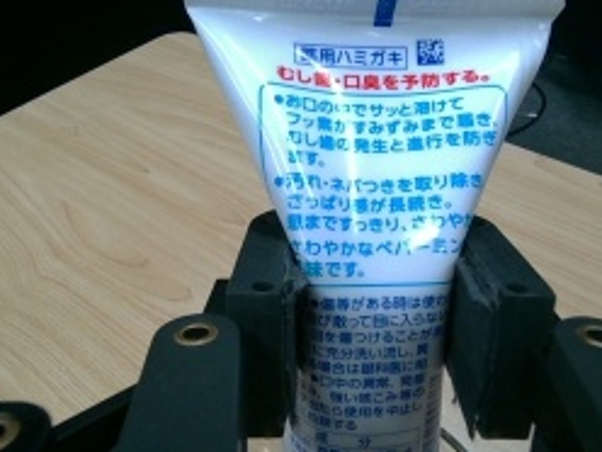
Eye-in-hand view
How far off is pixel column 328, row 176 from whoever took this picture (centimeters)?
8.4

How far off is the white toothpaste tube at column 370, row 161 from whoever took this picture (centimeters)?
8.4

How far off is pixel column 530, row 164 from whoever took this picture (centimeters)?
36.6

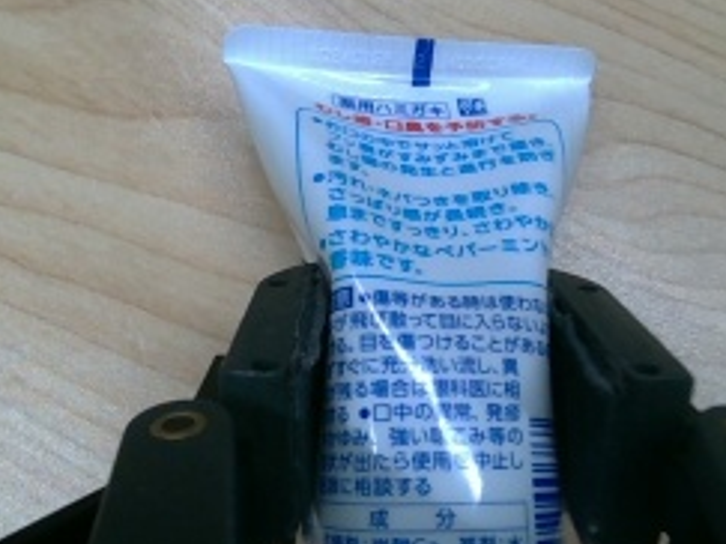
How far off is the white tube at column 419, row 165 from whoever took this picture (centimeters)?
8.9

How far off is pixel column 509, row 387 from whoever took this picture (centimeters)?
7.7

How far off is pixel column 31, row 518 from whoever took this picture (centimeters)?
10.7

